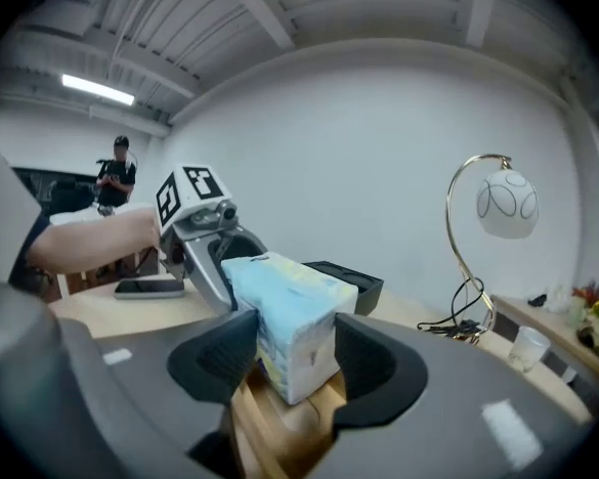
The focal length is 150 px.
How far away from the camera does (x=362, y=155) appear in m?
0.844

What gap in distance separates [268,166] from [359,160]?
66.2 cm

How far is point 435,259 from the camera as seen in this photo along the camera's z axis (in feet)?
2.353

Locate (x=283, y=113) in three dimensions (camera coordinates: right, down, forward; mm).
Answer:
(-124, -1026, 1046)

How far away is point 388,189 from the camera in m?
0.804

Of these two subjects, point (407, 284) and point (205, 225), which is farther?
point (407, 284)

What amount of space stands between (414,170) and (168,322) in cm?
116.5

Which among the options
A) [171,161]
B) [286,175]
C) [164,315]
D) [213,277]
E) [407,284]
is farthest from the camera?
[171,161]

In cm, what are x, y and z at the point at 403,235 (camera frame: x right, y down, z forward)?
(59.0, -2.0, 78.6)

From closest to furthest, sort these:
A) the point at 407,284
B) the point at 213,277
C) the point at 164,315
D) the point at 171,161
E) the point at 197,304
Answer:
1. the point at 213,277
2. the point at 164,315
3. the point at 197,304
4. the point at 407,284
5. the point at 171,161

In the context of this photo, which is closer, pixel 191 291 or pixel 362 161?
pixel 191 291

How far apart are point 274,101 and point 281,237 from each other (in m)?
1.192

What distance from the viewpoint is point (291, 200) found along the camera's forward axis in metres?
1.047

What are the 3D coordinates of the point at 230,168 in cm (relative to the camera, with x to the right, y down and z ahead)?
(-62.7, -65.8, 127.6)

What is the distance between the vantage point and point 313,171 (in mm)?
974

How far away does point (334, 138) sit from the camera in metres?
0.905

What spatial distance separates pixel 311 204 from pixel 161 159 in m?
3.042

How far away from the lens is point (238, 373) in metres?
0.072

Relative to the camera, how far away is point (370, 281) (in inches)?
15.19

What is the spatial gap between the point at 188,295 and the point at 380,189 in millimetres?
982

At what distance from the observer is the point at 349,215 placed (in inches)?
35.51

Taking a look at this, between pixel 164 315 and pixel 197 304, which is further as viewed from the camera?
pixel 197 304

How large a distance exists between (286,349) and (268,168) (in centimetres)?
121.9
